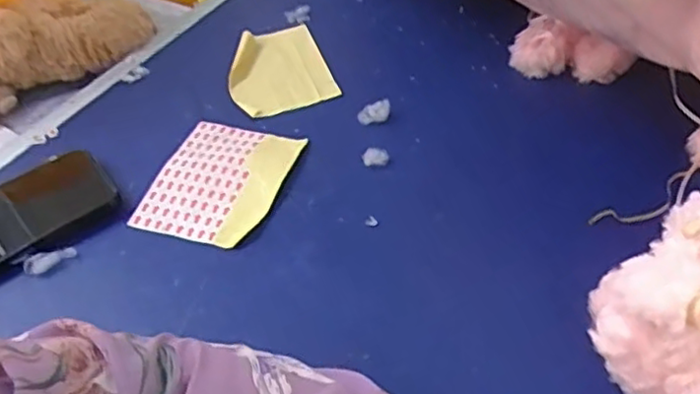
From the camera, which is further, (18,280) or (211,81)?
(211,81)

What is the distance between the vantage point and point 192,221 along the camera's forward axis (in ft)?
1.60

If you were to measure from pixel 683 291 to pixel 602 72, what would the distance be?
28.6 cm

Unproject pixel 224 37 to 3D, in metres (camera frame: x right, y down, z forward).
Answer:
(-0.122, -0.154, 0.641)

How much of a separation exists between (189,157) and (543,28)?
1.076 ft

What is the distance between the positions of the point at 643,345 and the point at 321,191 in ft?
0.82

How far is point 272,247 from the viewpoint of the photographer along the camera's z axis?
1.530ft

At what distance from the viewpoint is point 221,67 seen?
0.61m

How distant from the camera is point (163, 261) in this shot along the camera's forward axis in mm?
468

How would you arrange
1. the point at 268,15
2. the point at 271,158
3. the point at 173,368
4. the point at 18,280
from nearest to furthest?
1. the point at 173,368
2. the point at 18,280
3. the point at 271,158
4. the point at 268,15

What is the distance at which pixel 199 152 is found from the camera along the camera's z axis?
531mm

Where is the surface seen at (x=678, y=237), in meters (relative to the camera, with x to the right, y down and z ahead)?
(0.174, 0.022, 0.351)

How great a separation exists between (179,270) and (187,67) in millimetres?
235

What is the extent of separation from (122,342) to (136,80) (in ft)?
1.14

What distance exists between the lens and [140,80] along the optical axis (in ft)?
1.99

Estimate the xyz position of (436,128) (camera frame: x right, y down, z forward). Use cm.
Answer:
(7.0, -5.5, 53.5)

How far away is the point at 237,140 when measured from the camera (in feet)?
1.78

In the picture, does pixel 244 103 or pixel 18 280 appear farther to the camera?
pixel 244 103

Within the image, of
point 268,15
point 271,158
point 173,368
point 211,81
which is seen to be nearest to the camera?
point 173,368

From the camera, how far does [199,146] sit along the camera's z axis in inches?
21.07

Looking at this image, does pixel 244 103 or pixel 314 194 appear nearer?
pixel 314 194

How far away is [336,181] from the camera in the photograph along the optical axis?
51.3cm

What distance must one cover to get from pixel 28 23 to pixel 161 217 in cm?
23.8
